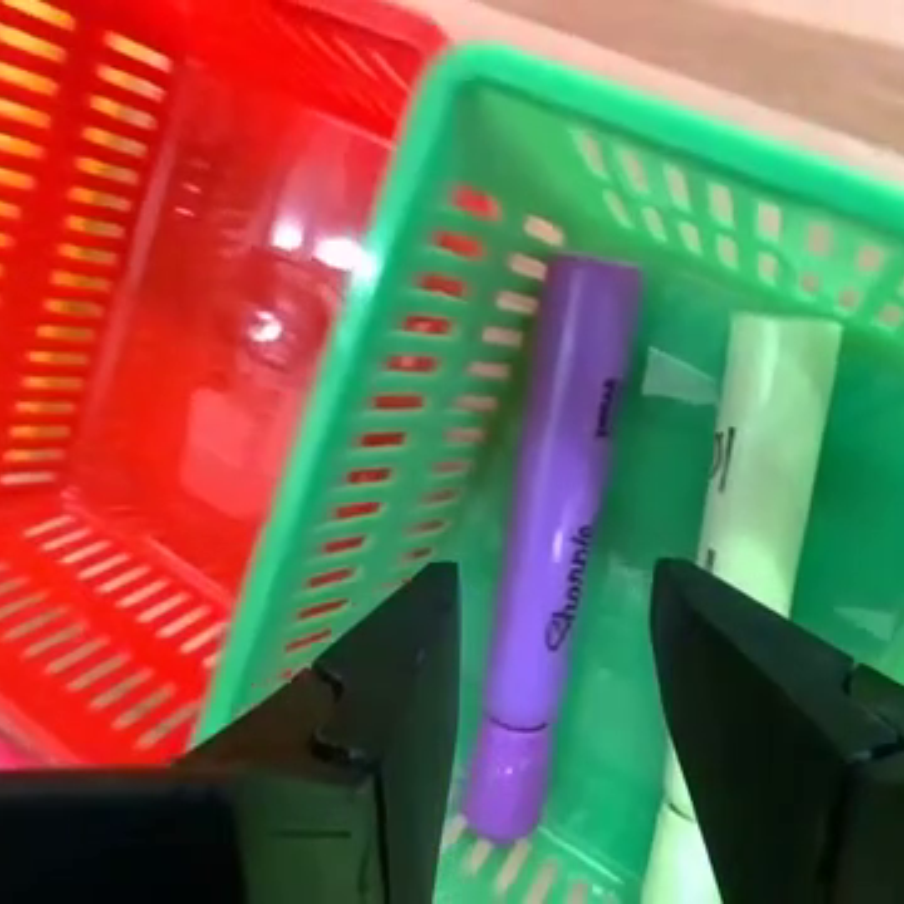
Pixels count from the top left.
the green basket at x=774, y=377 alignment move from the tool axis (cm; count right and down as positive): (3.8, -1.9)
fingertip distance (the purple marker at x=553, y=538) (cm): 4.5
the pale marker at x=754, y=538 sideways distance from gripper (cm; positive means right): 3.6
